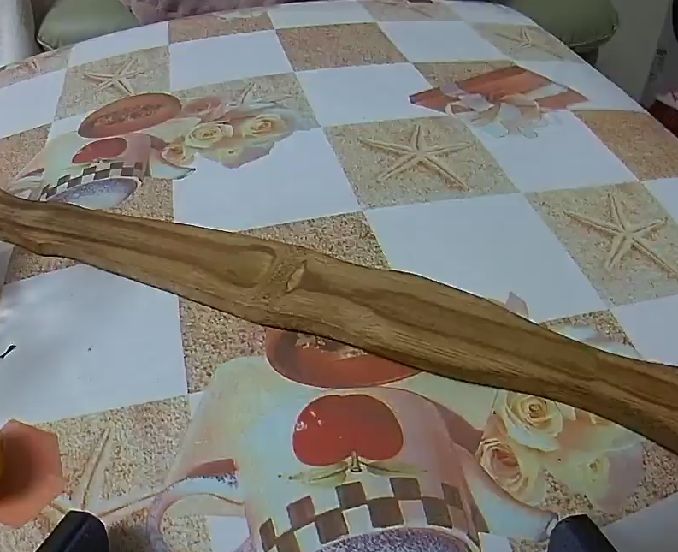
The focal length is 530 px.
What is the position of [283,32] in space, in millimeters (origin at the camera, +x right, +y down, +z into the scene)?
(-33, -155, 308)

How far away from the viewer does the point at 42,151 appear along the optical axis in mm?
227

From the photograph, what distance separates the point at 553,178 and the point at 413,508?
155 mm

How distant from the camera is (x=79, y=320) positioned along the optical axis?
150 millimetres

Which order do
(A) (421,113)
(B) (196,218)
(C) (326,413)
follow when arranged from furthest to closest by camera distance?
(A) (421,113)
(B) (196,218)
(C) (326,413)

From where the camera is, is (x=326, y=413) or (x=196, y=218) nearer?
(x=326, y=413)

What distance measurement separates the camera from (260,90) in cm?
25.8

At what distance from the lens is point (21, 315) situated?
0.500 feet

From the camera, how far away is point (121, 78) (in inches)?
10.76

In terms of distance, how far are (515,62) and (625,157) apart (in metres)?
0.105

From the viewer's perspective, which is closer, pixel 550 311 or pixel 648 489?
pixel 648 489

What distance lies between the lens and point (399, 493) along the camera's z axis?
114mm

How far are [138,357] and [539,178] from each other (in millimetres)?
168

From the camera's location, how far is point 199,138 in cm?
22.5

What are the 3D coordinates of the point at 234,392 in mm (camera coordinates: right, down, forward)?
(-27, 30, 133)

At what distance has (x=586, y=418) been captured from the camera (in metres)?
0.128

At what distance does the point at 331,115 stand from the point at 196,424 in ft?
0.531

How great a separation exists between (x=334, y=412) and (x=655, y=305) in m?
0.118

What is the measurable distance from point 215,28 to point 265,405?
0.901 ft

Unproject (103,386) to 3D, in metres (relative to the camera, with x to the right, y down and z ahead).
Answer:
(-0.066, 0.029, 0.134)

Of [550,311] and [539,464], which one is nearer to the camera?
[539,464]

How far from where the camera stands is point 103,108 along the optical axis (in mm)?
252

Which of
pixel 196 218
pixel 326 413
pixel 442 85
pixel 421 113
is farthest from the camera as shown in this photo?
pixel 442 85
